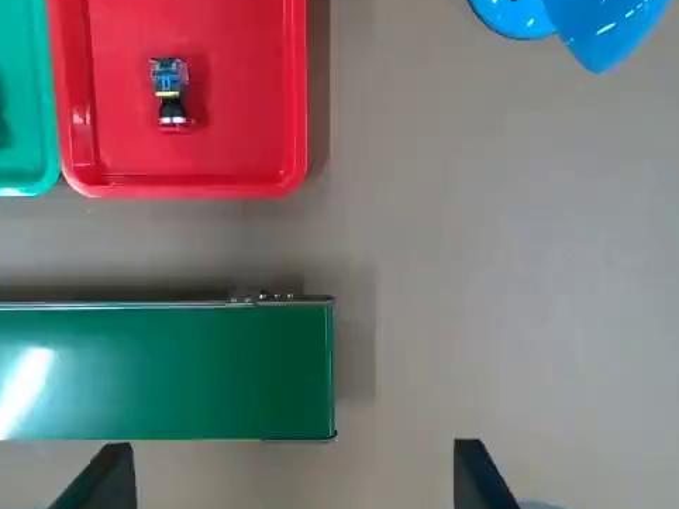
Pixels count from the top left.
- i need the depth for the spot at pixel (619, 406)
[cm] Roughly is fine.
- 66 cm.
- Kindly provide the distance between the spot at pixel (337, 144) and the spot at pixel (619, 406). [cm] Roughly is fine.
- 46 cm.
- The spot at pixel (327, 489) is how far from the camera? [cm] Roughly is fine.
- 68 cm.
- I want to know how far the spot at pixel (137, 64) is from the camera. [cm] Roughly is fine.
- 58 cm.
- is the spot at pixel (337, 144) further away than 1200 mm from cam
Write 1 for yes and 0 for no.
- 0
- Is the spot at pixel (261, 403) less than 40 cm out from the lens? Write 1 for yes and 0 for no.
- 0
